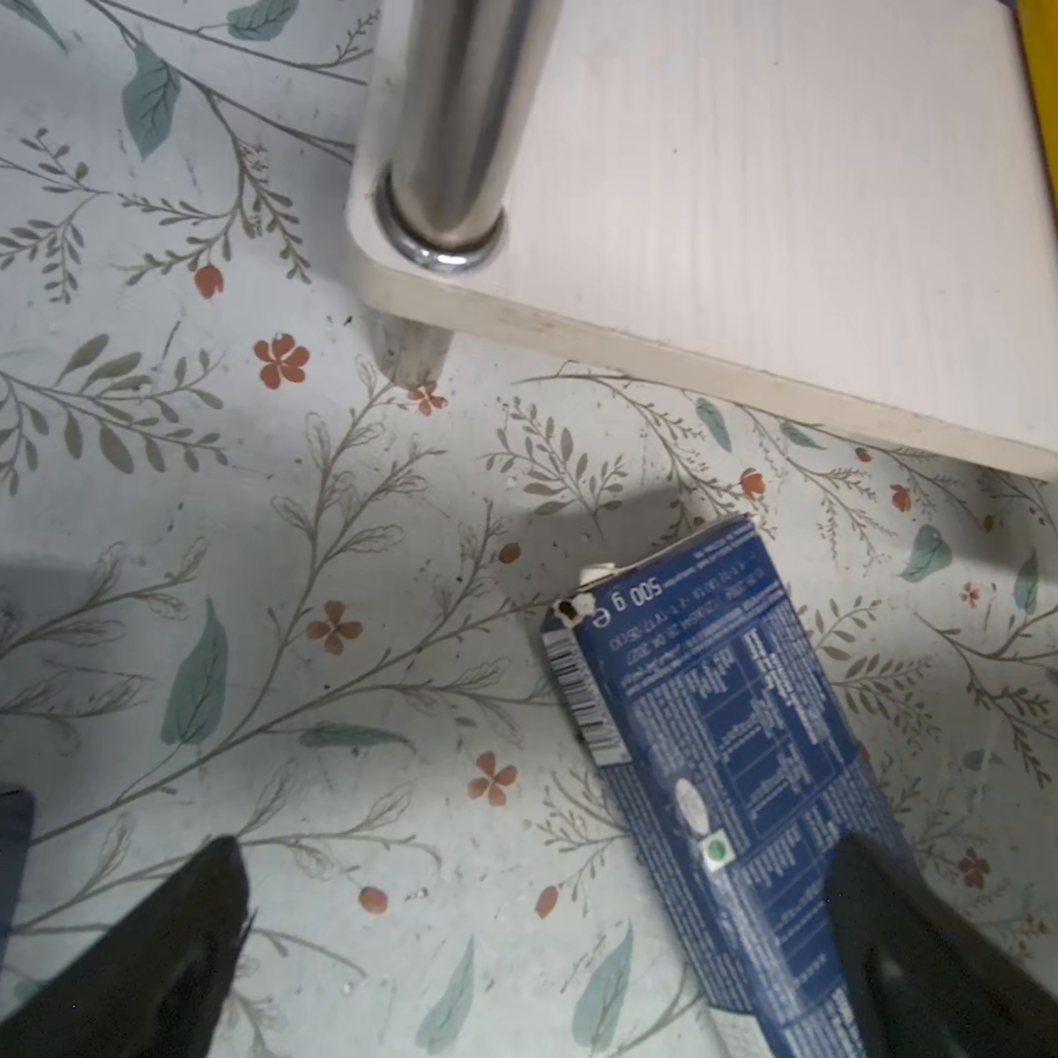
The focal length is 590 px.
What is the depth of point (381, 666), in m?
0.17
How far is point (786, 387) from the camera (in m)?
0.17
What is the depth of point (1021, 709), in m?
0.25
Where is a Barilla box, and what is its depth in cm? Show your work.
Location: (697, 692)
Edge pixels: (641, 856), (859, 754)
Apparent size = √((859 - 641)² + (856 - 754)²) = 241 px
Actual size ≈ 7.3 cm
Depth = focal length · actual size / apparent size = 590 · 7.3 / 241 = 17.9 cm
